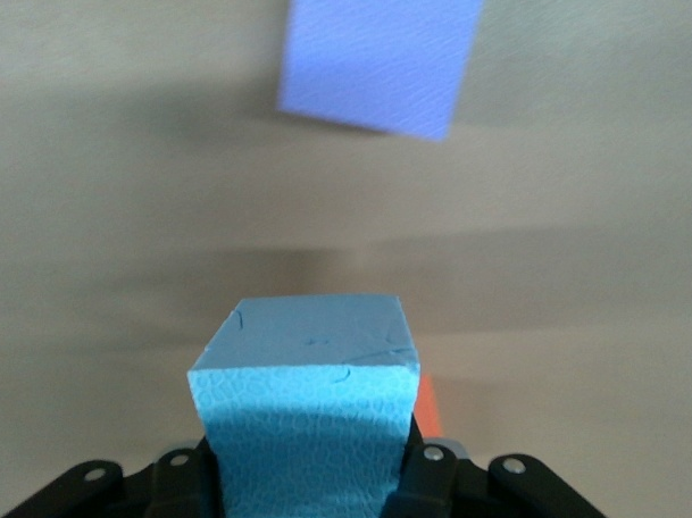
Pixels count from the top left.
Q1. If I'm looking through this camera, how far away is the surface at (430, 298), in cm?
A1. Around 27 cm

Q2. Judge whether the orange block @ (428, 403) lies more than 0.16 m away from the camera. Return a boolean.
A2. True

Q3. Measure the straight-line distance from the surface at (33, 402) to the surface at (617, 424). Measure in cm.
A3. Around 41 cm

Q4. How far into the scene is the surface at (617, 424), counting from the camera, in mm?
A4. Around 303 mm

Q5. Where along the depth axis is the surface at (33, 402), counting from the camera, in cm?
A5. Around 31 cm

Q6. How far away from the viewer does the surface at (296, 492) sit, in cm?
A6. Around 12 cm

